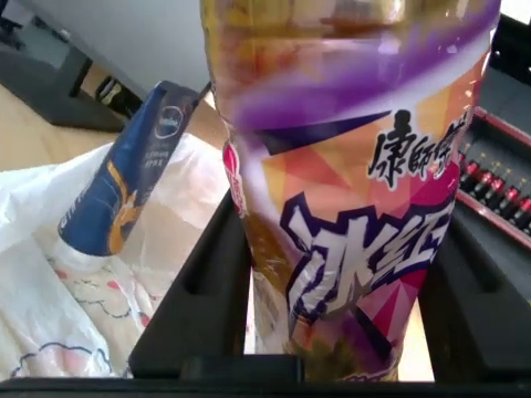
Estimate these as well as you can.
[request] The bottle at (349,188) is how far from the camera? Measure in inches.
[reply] 2.7 inches
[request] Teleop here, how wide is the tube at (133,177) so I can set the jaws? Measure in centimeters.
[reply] 4.8 centimeters
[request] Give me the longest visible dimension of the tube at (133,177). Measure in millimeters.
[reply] 167 millimeters
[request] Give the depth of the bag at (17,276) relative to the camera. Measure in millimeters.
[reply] 277 millimeters
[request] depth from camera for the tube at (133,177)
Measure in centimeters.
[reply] 30.5 centimeters
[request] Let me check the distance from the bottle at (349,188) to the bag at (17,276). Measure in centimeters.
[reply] 31.2 centimeters
